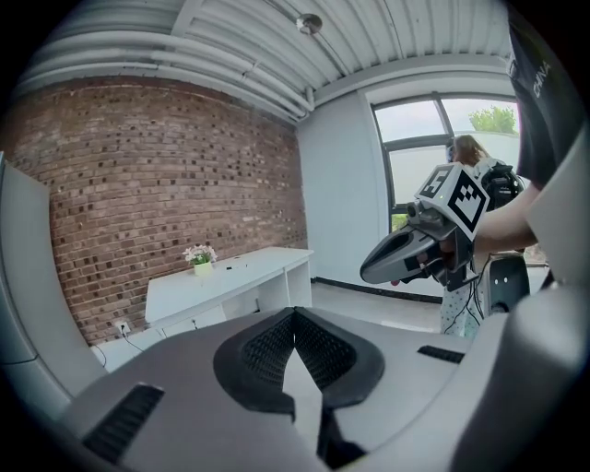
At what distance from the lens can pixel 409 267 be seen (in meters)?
0.14

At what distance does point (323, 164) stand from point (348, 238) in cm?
112.1

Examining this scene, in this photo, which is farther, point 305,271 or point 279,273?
point 305,271

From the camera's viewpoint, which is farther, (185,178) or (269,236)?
(269,236)

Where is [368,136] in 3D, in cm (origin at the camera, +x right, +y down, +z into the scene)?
(91.7, -125.1, 140.2)

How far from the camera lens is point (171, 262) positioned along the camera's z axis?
0.90 m

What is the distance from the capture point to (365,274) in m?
0.18

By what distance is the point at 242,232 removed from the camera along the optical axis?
1.41 m

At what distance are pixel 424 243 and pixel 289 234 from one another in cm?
182.2

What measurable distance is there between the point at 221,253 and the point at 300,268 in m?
0.78

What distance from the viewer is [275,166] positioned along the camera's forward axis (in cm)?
170.0

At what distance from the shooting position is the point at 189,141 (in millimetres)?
925

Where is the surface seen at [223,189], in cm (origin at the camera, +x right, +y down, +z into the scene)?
(-68.6, -46.1, 122.7)

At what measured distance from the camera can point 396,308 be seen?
4.280 feet

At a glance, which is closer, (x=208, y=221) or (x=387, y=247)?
(x=387, y=247)

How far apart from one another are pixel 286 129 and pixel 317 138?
1.643ft

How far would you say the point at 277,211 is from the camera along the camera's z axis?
1757 mm

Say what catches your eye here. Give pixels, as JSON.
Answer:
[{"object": "window", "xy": [416, 156]}]
